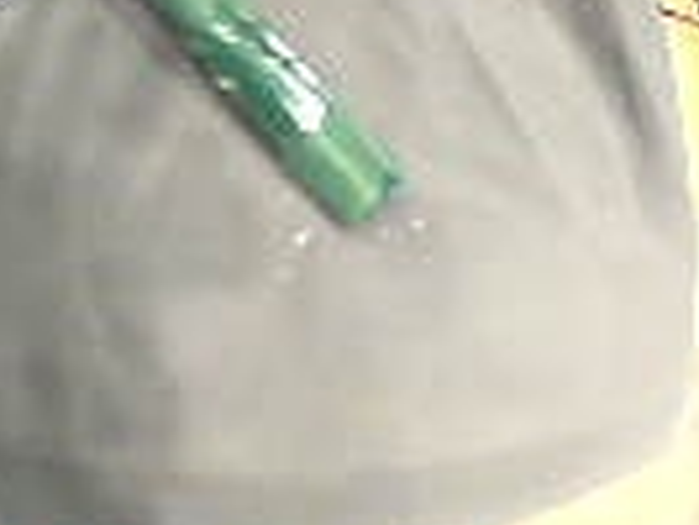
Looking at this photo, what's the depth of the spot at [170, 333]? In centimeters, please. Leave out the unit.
14.2
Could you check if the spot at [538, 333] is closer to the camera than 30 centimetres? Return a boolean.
true
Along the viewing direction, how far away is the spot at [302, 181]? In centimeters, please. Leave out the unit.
15.4
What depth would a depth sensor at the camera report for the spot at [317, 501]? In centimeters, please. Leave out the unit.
15.0
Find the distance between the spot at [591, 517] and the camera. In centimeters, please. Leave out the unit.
107.1
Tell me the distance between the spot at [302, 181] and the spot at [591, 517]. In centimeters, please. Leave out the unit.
151.3
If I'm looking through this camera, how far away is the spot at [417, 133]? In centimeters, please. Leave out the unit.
16.7
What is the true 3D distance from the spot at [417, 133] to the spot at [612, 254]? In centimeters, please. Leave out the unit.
12.7
